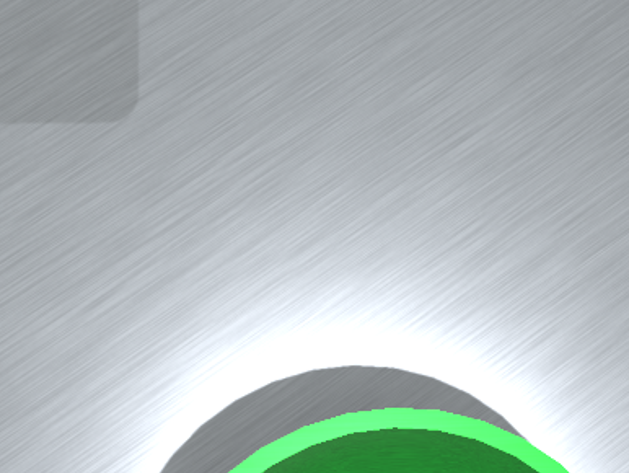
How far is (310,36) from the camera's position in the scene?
15.8 centimetres

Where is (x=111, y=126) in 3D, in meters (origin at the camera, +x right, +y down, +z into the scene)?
(-0.035, -0.019, 0.153)

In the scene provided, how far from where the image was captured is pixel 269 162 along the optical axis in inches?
6.09

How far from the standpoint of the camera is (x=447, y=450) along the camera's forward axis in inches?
5.40

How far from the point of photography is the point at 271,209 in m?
0.154

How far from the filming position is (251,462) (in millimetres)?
128

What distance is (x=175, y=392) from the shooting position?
0.149 meters

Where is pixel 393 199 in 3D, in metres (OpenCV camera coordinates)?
(0.014, -0.007, 0.156)

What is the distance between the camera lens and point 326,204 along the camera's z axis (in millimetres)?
155

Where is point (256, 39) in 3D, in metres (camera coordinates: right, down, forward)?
(-0.010, -0.035, 0.157)

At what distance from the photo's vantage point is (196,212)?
15.2 cm

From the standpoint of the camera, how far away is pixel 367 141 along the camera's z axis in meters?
0.157
